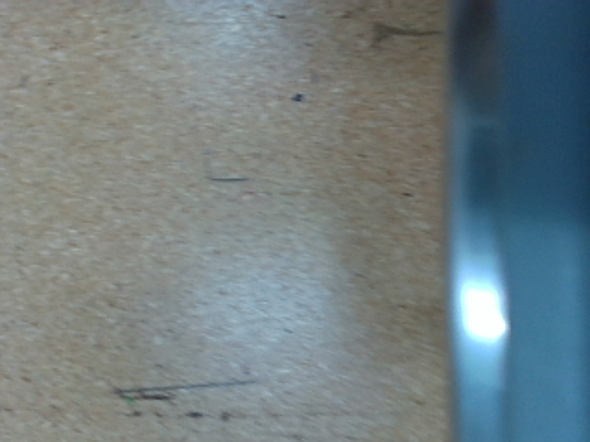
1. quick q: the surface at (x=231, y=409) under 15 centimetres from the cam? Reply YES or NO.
NO
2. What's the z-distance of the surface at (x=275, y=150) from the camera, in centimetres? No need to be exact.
23 centimetres
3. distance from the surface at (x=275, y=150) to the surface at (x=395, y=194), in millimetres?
53 millimetres
